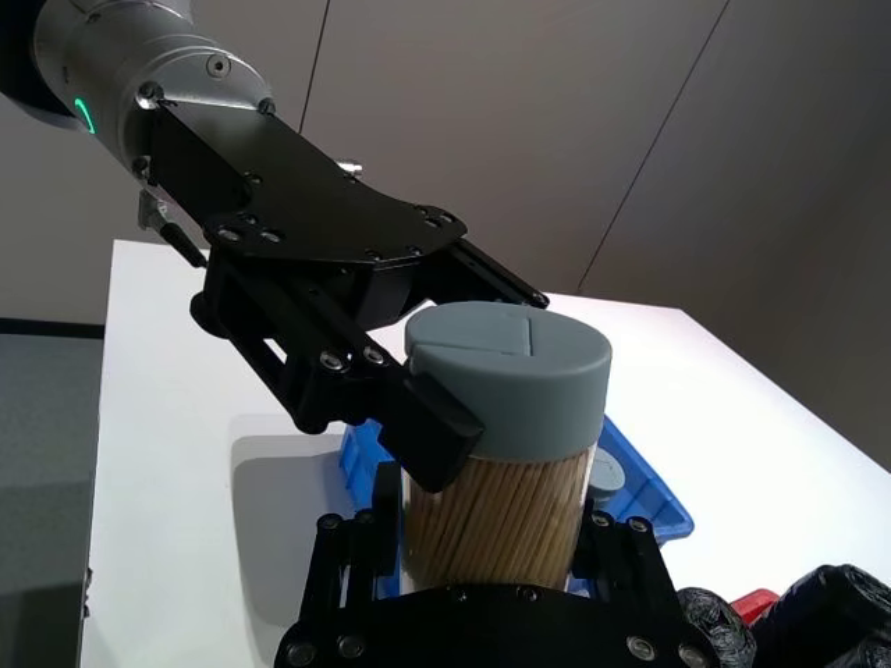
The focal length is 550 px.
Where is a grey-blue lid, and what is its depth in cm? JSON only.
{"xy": [526, 368], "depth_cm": 11.8}
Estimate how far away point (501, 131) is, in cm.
145.2
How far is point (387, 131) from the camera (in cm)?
133.5
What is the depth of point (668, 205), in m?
1.832
